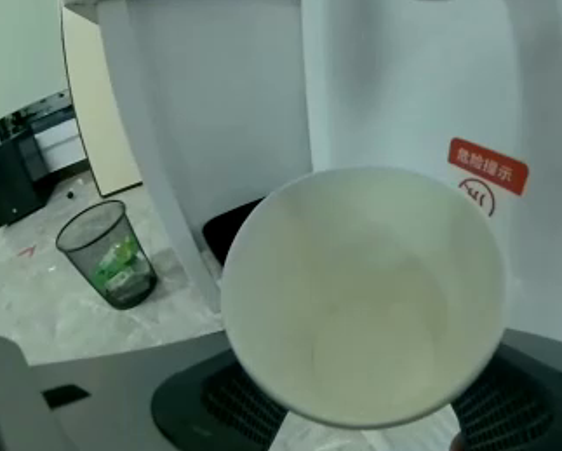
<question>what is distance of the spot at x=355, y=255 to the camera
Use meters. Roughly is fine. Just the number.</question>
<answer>0.09</answer>
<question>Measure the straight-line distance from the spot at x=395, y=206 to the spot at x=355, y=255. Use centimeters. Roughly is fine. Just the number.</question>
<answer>2</answer>
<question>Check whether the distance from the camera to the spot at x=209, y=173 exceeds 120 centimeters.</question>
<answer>No.</answer>
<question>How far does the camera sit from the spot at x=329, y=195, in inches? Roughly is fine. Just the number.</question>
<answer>3</answer>
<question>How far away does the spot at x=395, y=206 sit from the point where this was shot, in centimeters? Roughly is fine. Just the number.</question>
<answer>8</answer>
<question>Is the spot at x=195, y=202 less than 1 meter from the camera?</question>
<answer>Yes.</answer>
